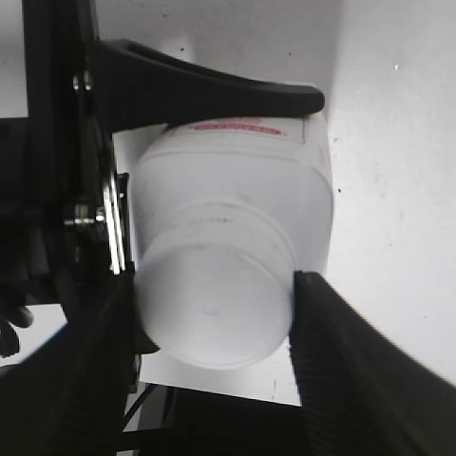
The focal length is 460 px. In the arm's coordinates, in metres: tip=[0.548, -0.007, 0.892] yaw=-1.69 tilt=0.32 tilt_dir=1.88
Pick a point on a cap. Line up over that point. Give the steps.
Cap: pixel (212, 304)
Where the gripper would land: (215, 308)
Error right in the picture ≈ 0.003 m
Error up in the picture ≈ 0.012 m
Picture right, in the arm's axes = (cos(yaw), sin(yaw)) = (cos(-1.69), sin(-1.69)) = (-0.119, -0.993)
Picture up, in the arm's axes = (-sin(yaw), cos(yaw)) = (0.993, -0.119)
Move = error right * picture right + error up * picture up = 0.003 * (-0.119, -0.993) + 0.012 * (0.993, -0.119) = (0.012, -0.004) m
New position = tip + move = (0.548, -0.007) + (0.012, -0.004) = (0.560, -0.011) m
Distance to move = sqrt(0.012^2 + (-0.004)^2) = 0.013 m
Lined up to begin with (within 0.02 m)? 0.013 < 0.02, so yes
